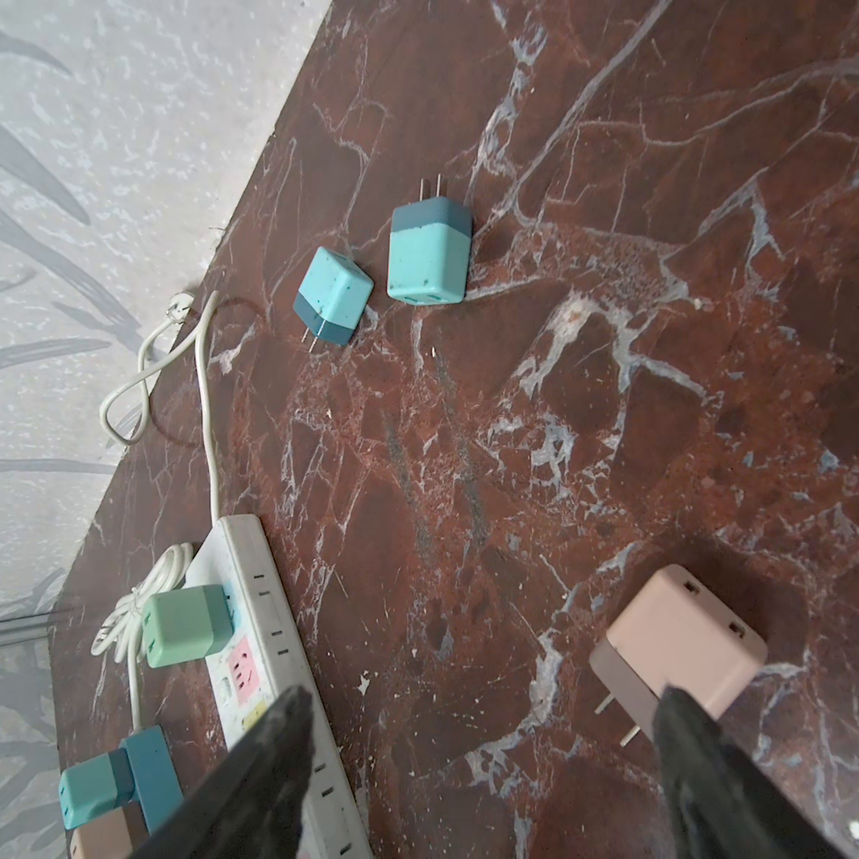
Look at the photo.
### Suppose the image were accidentally flipped horizontally. Would the matching plug near (431,225) then show up to the left or right of the green plug near (187,624)?
left

### If this photo were flipped left-to-right, would the matching plug near (431,225) appear to the right or left of the green plug near (187,624)?
left

